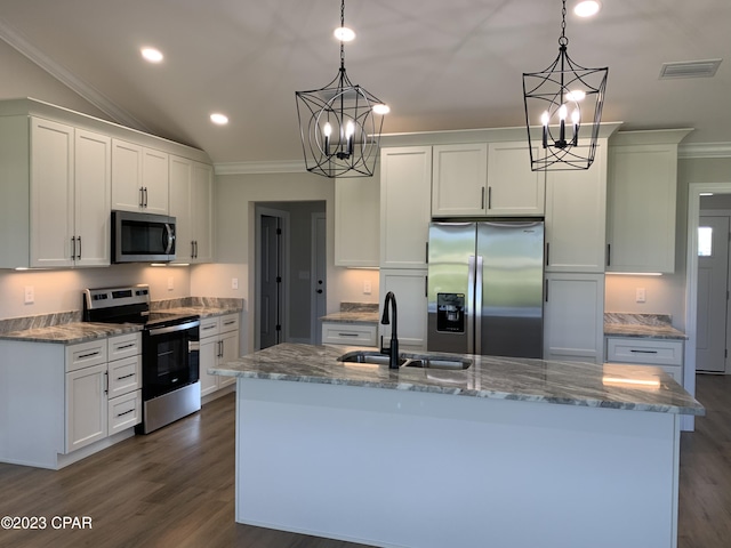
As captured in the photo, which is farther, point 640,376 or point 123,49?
point 123,49

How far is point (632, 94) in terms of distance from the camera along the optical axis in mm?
4020

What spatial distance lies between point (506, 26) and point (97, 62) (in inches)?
120

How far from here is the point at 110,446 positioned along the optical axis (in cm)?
412

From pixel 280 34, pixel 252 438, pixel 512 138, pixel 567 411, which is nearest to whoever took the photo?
pixel 567 411

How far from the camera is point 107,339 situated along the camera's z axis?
4.00 metres

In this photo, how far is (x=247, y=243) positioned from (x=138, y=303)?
1271mm

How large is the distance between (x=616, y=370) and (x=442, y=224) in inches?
76.7

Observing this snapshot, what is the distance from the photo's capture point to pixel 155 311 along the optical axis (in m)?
5.38

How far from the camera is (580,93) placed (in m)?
3.69

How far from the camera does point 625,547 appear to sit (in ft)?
7.88

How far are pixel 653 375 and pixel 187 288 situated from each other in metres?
4.64

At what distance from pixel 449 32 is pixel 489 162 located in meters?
1.21

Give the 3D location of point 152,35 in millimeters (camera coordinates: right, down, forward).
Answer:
(-1477, -1651, 3877)

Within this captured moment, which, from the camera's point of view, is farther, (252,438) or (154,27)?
(154,27)

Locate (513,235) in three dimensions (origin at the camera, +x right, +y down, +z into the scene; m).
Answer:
(1.12, -0.29, 4.23)

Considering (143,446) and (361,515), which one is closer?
(361,515)

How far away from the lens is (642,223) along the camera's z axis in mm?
4465

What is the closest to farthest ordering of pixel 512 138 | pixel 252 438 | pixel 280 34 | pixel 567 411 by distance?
pixel 567 411 → pixel 252 438 → pixel 280 34 → pixel 512 138

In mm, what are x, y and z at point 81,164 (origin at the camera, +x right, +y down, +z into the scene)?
(-2092, -804, 4121)

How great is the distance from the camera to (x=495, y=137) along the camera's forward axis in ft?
14.5

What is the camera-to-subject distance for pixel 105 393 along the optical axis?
13.1ft

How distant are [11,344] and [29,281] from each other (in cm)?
54
